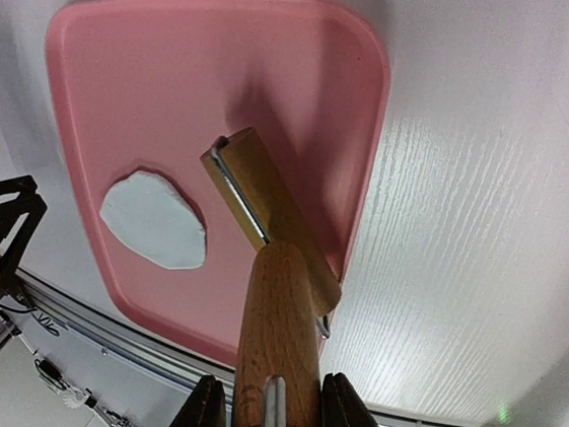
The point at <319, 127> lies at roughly 0.17 m from the camera.
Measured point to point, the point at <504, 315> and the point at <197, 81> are 0.24 m apart.
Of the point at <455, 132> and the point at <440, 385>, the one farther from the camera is the point at <440, 385>.
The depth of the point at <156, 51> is 0.17 m.
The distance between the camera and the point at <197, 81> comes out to 0.17 m.
